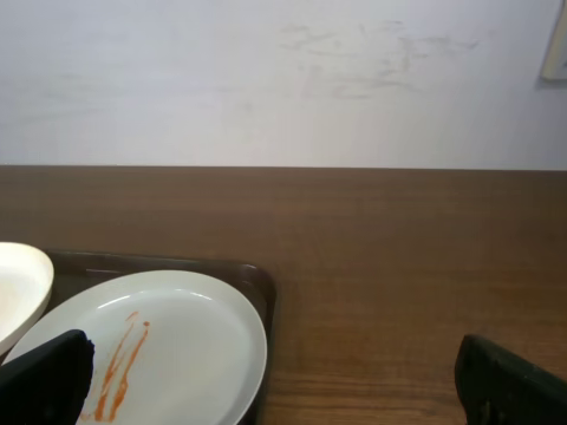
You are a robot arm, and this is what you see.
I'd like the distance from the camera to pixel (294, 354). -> Pixel (294, 354) sits about 303 mm away.
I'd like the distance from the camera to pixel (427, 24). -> Pixel (427, 24) sits about 528 mm away.
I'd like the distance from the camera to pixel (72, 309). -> Pixel (72, 309) sits about 314 mm away.
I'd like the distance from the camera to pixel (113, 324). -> Pixel (113, 324) sits about 320 mm away.
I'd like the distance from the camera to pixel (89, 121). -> Pixel (89, 121) sits about 603 mm away.
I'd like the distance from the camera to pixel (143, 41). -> Pixel (143, 41) sits about 544 mm away.
